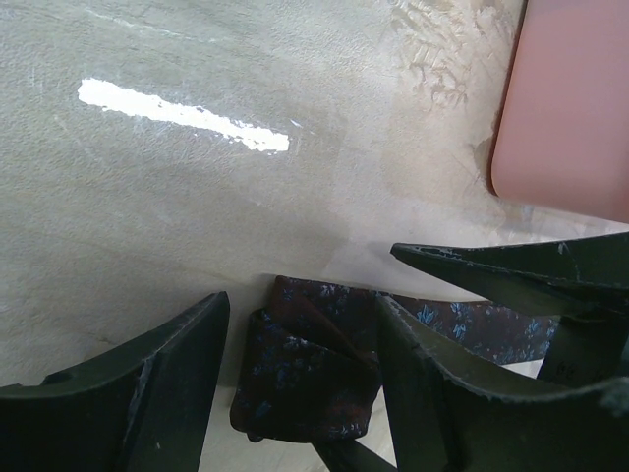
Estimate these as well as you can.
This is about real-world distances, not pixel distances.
Q1. How far do you reckon pixel 372,170 is from pixel 190,406?
A1. 13.0 cm

Q2. Is it pixel 182,320 or pixel 372,170 that's farther from the camera?
A2. pixel 372,170

Q3. pixel 420,119 further from lens than pixel 200,330
Yes or no?
A3. yes

Q4. which of pixel 229,53 and pixel 332,194 does the camera see from farther away
A4. pixel 332,194

Q5. I'd like the distance from the camera to pixel 190,406.
A5. 10.6 cm

Q6. Distance between pixel 332,194 and pixel 200,330 please
A6. 8.7 cm

